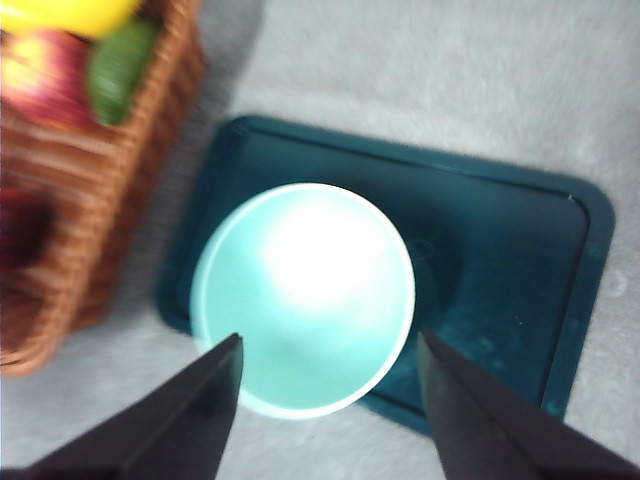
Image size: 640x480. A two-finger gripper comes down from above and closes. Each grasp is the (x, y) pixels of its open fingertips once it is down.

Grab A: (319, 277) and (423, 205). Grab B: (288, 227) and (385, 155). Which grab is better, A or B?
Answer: A

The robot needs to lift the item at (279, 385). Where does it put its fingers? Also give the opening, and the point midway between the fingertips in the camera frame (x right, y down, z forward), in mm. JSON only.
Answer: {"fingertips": [[337, 284], [396, 200]], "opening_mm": 60, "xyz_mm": [23, 2, 263]}

